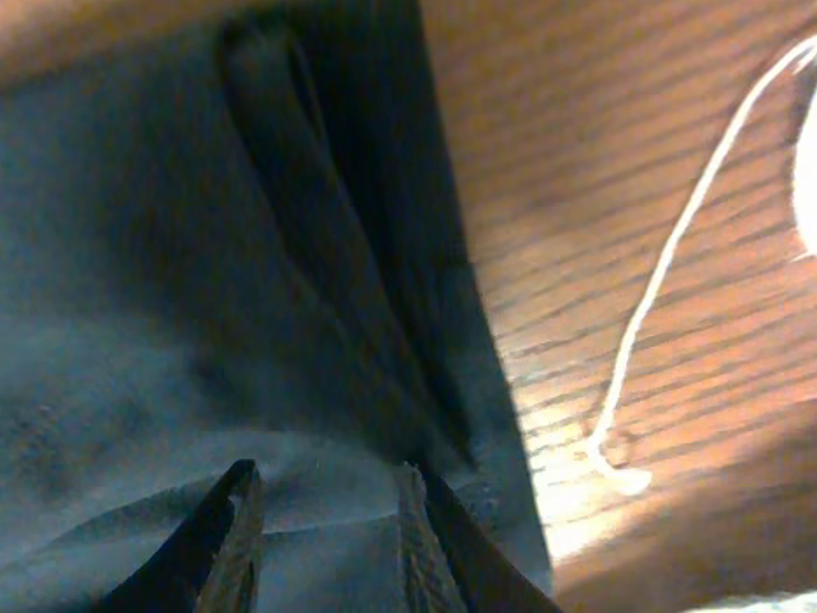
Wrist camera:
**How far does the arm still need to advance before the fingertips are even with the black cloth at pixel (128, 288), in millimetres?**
26mm

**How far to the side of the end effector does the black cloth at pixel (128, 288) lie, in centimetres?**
3.8cm to the left

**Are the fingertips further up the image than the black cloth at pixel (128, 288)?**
no

